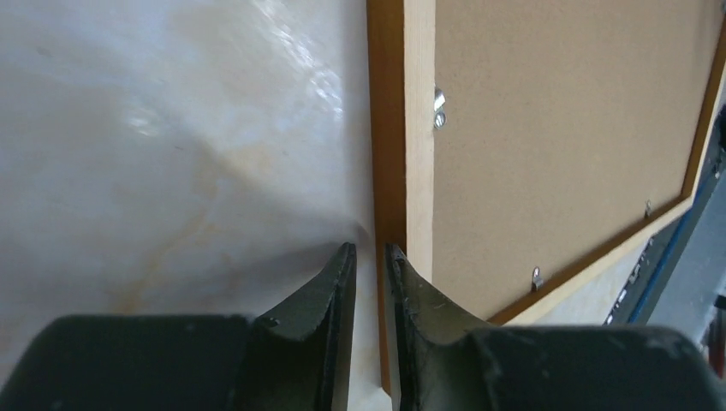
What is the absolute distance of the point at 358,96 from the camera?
0.138m

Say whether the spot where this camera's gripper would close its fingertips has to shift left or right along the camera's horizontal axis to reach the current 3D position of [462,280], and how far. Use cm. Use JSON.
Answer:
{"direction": "right", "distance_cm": 5.1}

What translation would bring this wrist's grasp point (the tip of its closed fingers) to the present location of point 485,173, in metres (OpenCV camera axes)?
(0.060, -0.036, 0.041)

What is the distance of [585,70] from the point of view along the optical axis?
0.737 feet

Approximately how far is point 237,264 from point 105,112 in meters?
0.058

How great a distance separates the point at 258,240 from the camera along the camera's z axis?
5.00 inches

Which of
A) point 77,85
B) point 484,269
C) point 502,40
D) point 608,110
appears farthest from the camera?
point 608,110

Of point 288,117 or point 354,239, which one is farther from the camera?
point 354,239

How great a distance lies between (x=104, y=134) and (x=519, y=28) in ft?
0.583

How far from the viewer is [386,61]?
13.3cm

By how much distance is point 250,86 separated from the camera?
11.3cm

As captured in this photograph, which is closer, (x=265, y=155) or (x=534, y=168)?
(x=265, y=155)

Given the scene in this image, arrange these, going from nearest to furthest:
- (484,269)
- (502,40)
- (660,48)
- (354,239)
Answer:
(354,239) → (502,40) → (484,269) → (660,48)

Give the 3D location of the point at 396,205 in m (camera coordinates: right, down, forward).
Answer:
(0.011, 0.000, 0.148)

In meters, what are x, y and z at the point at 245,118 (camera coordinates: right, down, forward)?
(-0.038, -0.027, 0.115)

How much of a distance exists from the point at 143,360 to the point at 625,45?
31.7 centimetres

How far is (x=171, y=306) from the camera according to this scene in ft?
0.376

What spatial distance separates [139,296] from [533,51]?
204mm

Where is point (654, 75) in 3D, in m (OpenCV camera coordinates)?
(0.229, -0.104, 0.293)

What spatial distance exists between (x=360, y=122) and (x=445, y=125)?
44mm

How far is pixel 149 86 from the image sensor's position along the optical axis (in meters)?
0.098

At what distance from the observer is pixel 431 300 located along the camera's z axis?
3.50 inches

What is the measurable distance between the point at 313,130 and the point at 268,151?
1.8 centimetres

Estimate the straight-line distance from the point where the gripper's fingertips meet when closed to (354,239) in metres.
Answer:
0.009

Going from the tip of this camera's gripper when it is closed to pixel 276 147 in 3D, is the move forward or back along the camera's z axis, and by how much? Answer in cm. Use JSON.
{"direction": "back", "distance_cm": 2.6}

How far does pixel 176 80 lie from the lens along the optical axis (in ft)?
0.332
